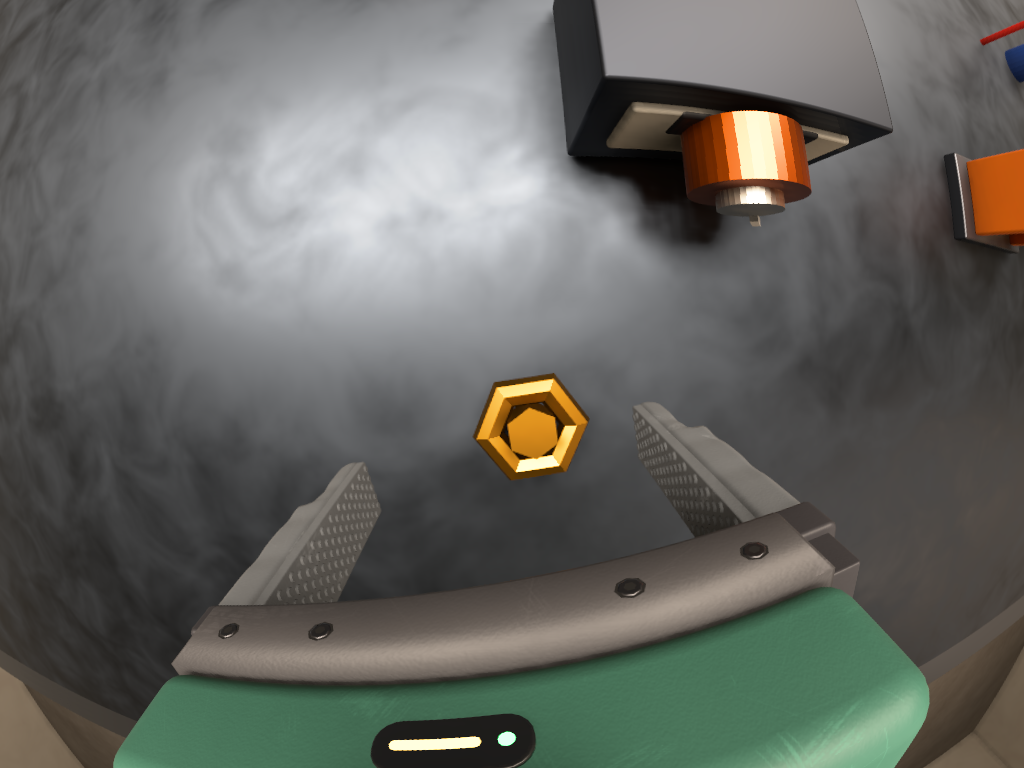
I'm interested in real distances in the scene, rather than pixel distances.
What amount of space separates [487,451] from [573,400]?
49 mm

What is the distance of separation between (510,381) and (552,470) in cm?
4.9

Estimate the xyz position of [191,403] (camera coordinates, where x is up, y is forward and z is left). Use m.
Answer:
(-0.012, 0.234, 0.196)

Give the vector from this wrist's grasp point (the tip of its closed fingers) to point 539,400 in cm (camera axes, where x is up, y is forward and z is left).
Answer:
(2.4, 3.9, -1.7)

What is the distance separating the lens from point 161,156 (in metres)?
0.207

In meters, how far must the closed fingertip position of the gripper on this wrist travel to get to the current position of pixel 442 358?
0.075

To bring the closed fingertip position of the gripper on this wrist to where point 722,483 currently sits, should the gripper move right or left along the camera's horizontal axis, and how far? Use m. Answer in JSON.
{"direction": "right", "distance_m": 0.056}

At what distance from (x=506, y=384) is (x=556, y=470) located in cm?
5.0

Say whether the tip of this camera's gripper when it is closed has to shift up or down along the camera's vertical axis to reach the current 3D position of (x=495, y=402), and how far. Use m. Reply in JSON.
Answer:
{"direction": "up", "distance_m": 0.023}

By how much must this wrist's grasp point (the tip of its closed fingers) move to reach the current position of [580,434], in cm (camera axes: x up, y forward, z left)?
(0.7, 4.2, -3.8)

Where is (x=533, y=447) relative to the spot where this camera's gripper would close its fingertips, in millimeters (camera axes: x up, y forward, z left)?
(1, 37, -14)

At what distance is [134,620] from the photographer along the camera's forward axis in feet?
0.860

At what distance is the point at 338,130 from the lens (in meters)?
0.212

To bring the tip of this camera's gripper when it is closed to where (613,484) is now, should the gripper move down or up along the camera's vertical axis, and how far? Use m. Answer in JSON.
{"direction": "down", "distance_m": 0.024}

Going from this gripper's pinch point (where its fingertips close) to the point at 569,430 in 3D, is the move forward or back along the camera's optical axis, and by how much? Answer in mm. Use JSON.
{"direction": "forward", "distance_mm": 41}

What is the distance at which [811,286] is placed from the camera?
9.15 inches

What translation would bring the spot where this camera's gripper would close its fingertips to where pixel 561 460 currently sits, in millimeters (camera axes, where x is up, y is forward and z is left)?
(-6, 42, -29)

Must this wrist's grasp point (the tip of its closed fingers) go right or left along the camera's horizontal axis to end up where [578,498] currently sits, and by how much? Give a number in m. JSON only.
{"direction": "right", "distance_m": 0.041}

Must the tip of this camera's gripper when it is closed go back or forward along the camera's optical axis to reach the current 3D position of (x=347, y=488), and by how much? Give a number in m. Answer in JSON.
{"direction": "back", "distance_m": 0.025}

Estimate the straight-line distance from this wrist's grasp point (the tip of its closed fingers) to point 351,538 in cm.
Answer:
6.6
